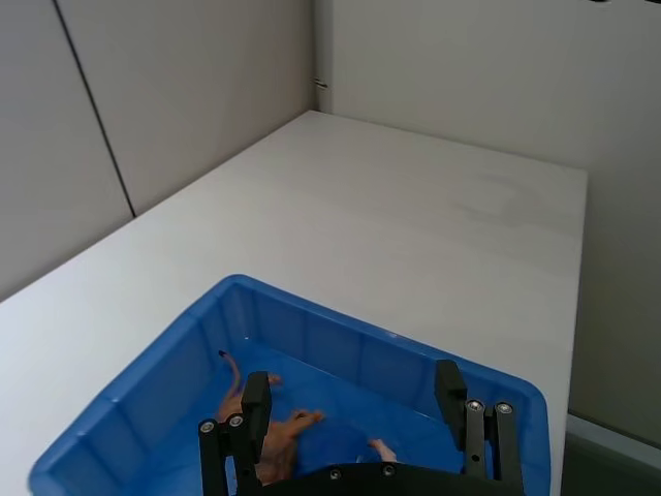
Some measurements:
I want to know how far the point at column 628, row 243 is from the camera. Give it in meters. 0.64 m
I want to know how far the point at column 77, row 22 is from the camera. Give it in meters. 0.39 m
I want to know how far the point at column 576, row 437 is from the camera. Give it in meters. 0.87 m
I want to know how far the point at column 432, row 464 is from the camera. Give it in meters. 0.28 m
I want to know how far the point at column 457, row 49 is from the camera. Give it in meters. 0.62 m
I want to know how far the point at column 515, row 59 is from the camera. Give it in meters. 0.59 m
